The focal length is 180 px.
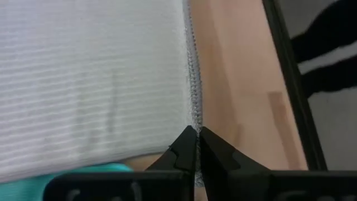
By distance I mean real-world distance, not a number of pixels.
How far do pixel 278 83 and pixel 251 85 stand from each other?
0.106ft

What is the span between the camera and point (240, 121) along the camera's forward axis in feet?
0.61

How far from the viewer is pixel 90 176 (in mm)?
34

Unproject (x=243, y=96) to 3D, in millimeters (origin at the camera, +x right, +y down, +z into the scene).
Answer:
(67, -6, 190)

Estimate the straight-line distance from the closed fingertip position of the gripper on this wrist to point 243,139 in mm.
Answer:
93

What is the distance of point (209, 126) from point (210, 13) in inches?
4.89

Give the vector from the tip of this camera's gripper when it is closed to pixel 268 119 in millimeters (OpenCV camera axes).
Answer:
(83, -1, 80)

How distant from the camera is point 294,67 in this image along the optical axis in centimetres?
20.2

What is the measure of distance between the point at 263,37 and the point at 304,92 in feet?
0.25

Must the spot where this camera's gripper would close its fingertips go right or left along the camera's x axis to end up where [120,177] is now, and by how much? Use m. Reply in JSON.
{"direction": "left", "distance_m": 0.022}

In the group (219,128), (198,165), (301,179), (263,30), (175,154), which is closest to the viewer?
(301,179)

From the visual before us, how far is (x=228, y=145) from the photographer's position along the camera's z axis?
0.257ft

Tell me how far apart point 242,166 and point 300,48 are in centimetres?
20.9

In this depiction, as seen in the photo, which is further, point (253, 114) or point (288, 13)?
point (288, 13)

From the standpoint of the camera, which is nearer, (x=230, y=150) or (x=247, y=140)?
(x=230, y=150)

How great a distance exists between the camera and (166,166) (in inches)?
2.37

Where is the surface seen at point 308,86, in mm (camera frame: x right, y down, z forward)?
(145, -18, 202)

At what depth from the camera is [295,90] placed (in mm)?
199

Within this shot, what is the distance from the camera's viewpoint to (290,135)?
19.1 cm

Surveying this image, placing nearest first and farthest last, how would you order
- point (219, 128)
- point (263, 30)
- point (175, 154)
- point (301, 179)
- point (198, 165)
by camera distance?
point (301, 179) → point (175, 154) → point (198, 165) → point (219, 128) → point (263, 30)

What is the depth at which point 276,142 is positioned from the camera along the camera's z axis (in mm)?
187

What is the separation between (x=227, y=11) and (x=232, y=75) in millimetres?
75

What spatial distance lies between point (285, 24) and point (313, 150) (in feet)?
0.48

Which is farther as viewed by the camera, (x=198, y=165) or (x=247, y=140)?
(x=247, y=140)

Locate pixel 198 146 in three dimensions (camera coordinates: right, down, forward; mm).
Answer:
(9, 21, 89)

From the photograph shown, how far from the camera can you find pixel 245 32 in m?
0.20

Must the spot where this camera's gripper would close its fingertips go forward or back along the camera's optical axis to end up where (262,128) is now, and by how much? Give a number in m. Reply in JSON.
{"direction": "forward", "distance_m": 0.078}
